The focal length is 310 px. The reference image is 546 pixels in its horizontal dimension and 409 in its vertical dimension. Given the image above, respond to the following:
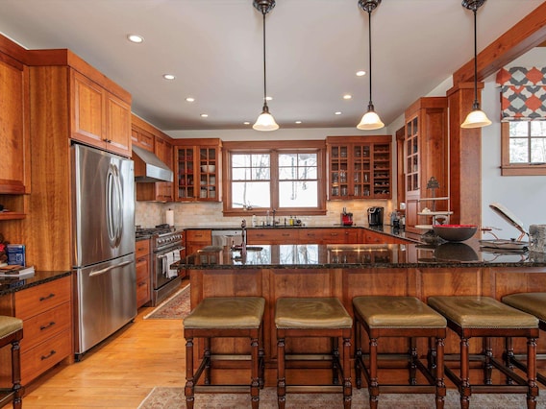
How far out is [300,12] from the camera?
237 cm

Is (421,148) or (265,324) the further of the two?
(421,148)

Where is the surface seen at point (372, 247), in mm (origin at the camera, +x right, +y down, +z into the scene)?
(804, 345, 2502)

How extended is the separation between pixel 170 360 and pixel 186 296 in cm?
191

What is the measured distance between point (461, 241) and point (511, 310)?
110 centimetres

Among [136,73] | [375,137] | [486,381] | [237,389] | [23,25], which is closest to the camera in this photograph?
[237,389]

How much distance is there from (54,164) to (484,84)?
14.2 ft

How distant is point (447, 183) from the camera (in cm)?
366

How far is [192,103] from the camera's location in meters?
4.43

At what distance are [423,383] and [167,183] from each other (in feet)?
15.5

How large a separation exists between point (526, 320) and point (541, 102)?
2.89 m

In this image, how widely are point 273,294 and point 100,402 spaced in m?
1.33

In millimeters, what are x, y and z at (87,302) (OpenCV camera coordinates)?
(-1581, 842, 2678)

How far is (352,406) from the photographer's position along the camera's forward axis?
1947 mm

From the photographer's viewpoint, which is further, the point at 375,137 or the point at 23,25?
the point at 375,137

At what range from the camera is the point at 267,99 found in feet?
14.0

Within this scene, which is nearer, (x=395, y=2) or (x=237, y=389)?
(x=237, y=389)

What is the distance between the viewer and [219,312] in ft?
5.75

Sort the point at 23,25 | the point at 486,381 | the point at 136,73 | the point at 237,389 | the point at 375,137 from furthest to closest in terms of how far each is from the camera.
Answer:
the point at 375,137 > the point at 136,73 > the point at 23,25 > the point at 486,381 > the point at 237,389

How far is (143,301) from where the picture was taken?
392cm

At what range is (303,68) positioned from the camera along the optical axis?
3.33 metres

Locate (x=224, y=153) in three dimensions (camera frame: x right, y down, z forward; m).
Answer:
(-0.94, -1.00, 6.04)

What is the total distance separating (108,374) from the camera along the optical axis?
2.40m
